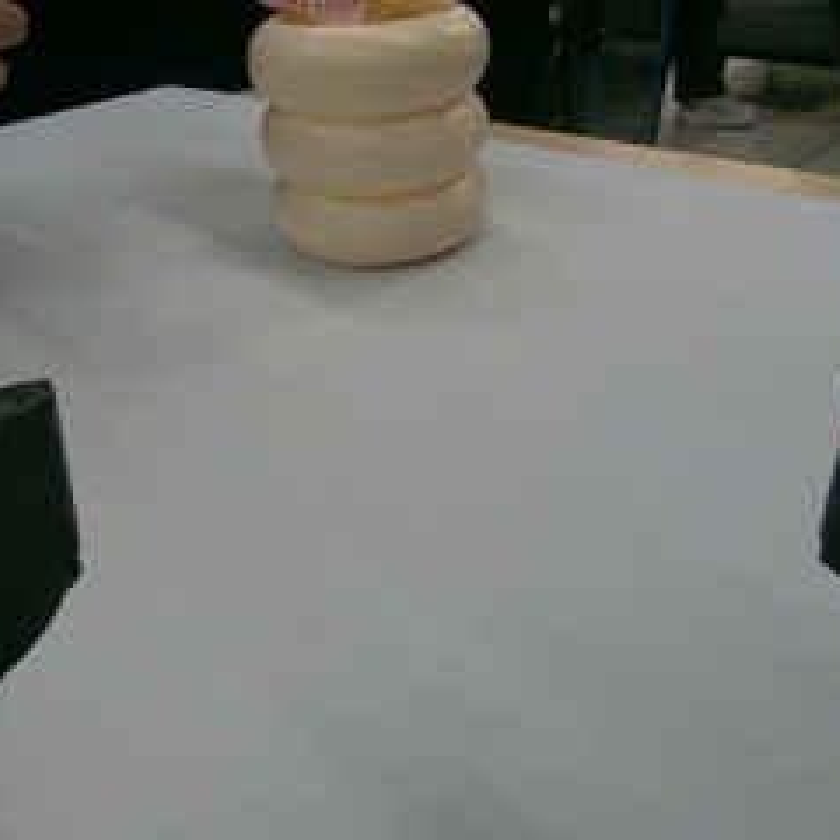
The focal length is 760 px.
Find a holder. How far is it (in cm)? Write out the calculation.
Pixel: (372, 131)
Opposite edges: (260, 134), (484, 134)
Apparent size = 484 - 260 = 224 px
Actual size: about 9.7 cm
Depth = focal length * actual size / apparent size = 760 * 9.7 / 224 = 32.9 cm
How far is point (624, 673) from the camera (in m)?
0.17
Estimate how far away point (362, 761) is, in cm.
15.3
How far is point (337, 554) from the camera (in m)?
0.20
